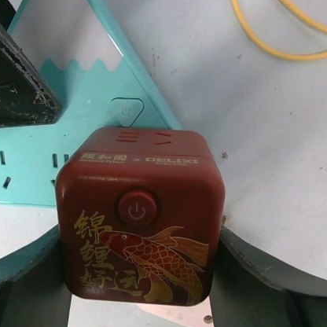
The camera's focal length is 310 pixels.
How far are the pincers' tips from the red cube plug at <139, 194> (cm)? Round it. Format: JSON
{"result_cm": 5}
